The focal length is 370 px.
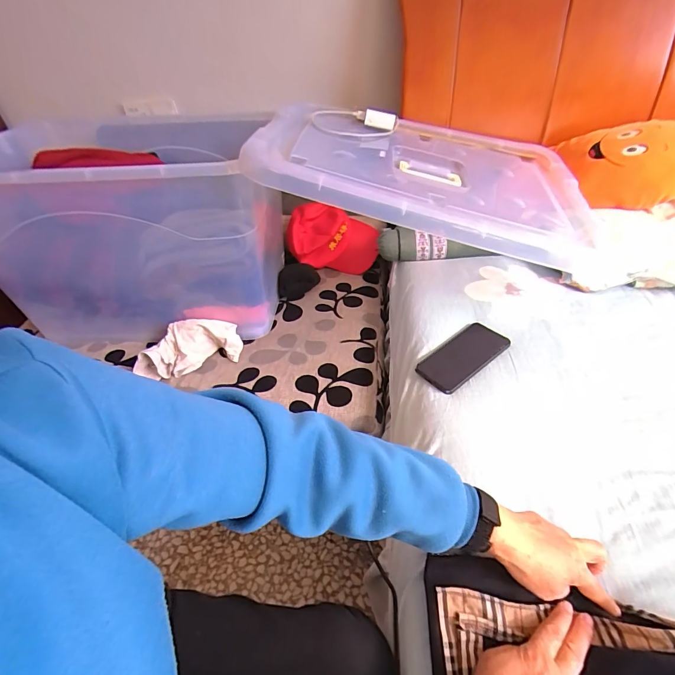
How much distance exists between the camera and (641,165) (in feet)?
2.48

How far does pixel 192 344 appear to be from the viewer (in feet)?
2.50

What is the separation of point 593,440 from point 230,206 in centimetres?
76.9

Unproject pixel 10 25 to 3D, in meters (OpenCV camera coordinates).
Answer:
(-0.957, -0.913, 1.070)

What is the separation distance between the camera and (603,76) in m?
0.82

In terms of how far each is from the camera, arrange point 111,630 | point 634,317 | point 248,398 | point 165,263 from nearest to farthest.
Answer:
point 111,630
point 248,398
point 634,317
point 165,263

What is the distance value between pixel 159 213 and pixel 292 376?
1.552ft

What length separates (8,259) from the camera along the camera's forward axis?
717 mm

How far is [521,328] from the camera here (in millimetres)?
679

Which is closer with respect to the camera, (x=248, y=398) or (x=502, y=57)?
(x=248, y=398)

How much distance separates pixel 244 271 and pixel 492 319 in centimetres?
50.7

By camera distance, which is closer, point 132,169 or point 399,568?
point 399,568

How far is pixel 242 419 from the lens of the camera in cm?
30.6

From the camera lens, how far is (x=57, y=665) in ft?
0.61

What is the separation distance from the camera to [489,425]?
21.07 inches

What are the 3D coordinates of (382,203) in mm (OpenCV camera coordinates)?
(68, -202, 548)

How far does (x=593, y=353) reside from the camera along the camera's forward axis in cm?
63.6

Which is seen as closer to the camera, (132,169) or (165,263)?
(132,169)

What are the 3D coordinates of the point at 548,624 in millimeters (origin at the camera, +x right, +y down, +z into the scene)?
(209, 284, 362)

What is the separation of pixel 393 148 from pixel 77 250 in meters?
0.68

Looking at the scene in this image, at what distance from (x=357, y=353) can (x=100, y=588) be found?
628 mm

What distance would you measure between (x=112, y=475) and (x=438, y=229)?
0.50 metres

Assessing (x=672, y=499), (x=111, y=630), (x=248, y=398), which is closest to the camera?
(x=111, y=630)
